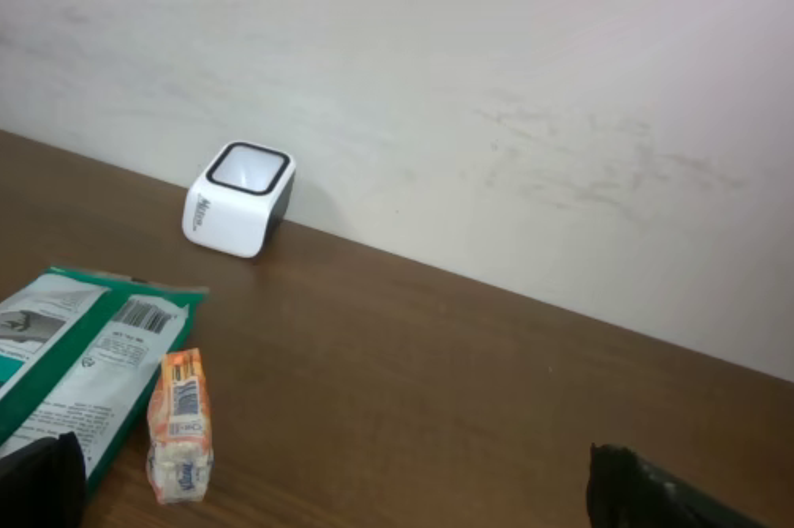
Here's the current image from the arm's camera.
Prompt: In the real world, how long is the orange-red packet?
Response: About 0.082 m.

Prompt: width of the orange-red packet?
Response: About 0.031 m.

